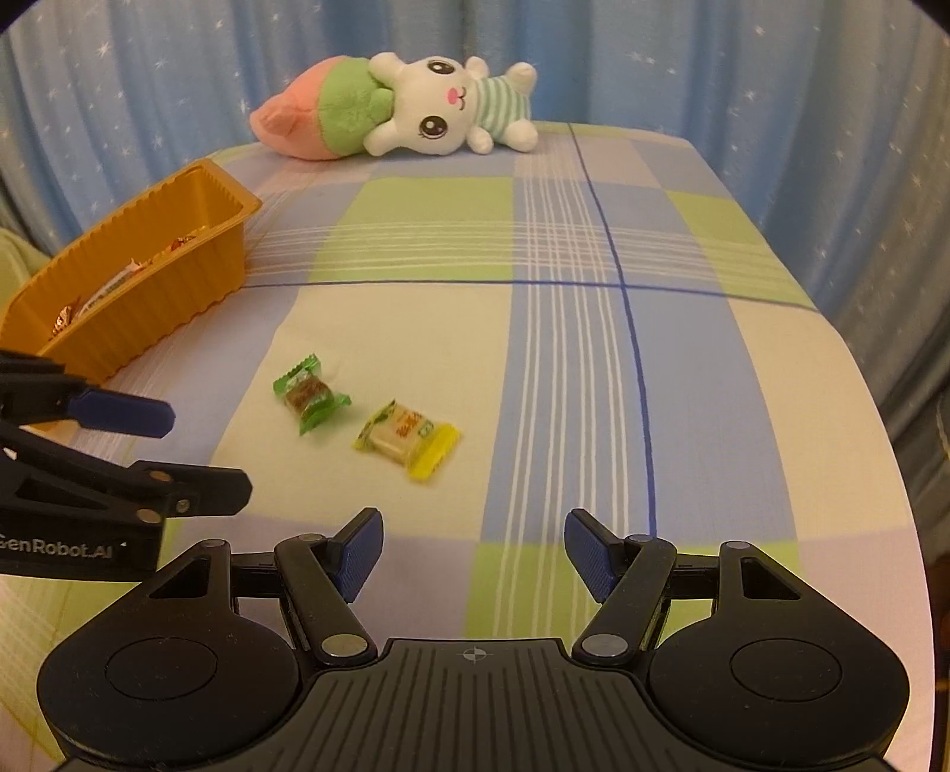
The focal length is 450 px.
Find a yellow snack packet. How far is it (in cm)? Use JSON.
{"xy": [397, 432], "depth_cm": 19.6}
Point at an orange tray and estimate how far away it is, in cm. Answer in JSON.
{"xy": [202, 199], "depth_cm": 34.3}
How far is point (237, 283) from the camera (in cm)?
28.8
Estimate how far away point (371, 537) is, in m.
0.116
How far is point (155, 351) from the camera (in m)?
0.263
